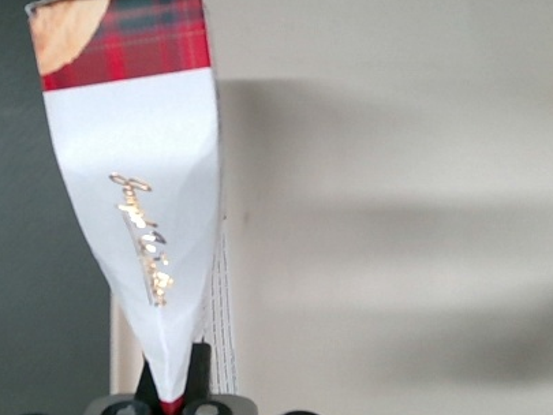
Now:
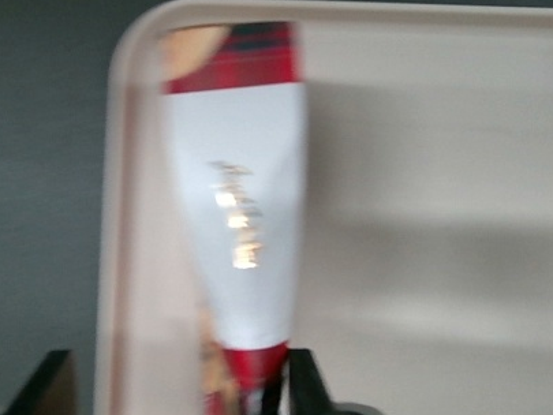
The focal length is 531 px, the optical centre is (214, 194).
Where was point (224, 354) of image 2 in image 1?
moved
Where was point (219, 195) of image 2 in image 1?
moved
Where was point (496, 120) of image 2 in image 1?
[434, 59]
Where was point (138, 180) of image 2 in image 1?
hidden
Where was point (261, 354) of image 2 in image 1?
moved
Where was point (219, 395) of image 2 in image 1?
moved
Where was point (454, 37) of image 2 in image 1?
out of view
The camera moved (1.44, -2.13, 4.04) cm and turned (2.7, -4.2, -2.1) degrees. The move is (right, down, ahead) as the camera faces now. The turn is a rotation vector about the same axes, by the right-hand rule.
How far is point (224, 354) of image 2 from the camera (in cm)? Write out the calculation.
In image 1: it moved, so can't triangulate
Depth ≈ 15.1 cm
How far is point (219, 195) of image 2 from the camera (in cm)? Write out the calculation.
In image 1: it moved, so can't triangulate
Depth ≈ 14.8 cm
